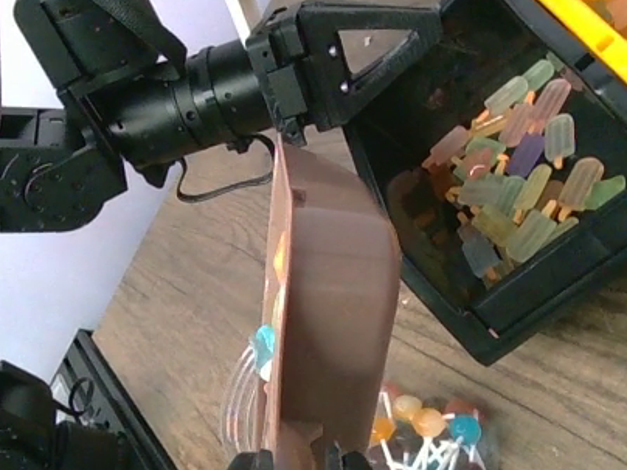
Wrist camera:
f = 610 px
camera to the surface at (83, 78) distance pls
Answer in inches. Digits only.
13.6

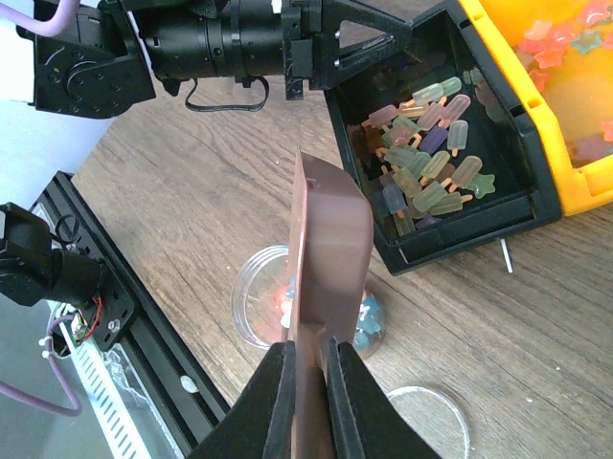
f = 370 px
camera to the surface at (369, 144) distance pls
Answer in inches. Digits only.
13.6

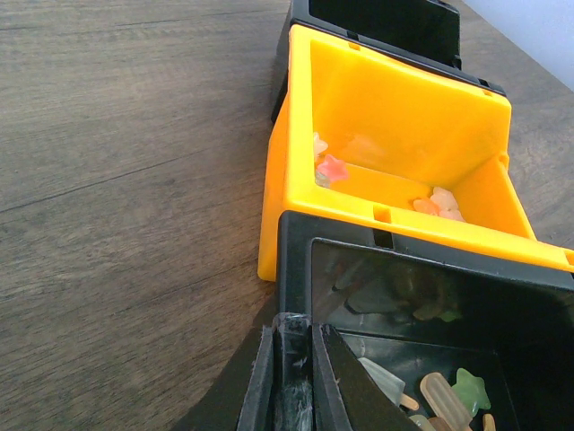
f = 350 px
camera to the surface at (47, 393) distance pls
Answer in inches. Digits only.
5.1

